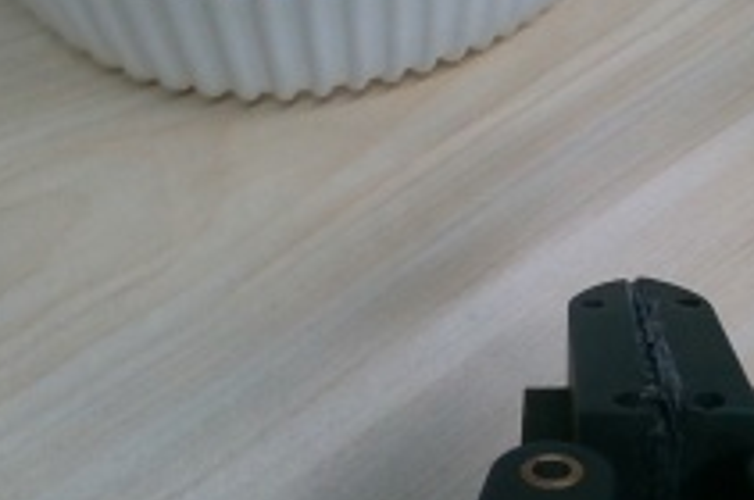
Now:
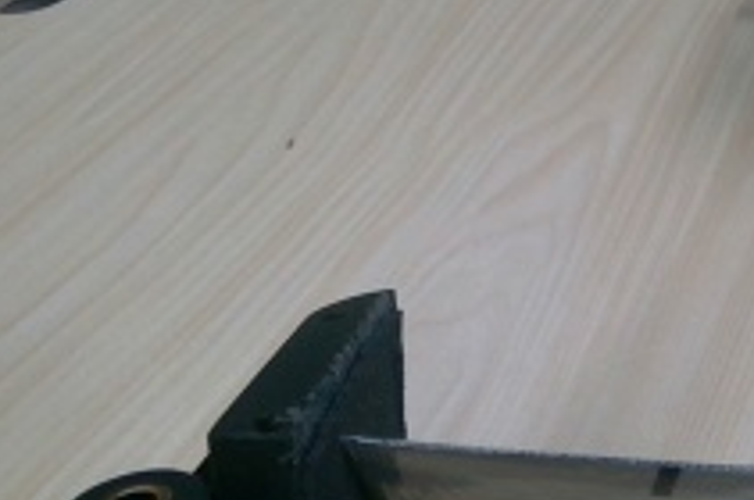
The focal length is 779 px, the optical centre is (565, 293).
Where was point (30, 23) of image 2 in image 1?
out of view
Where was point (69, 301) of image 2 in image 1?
out of view
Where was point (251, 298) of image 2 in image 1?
out of view
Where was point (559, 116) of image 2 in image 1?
out of view
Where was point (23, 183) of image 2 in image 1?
out of view
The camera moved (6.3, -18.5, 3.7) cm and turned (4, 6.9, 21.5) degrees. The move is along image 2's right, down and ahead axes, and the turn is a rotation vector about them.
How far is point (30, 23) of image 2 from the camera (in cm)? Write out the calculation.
In image 1: out of view, so can't triangulate
Estimated depth ≈ 34.4 cm
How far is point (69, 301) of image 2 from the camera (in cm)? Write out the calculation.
In image 1: out of view, so can't triangulate
Estimated depth ≈ 25.6 cm
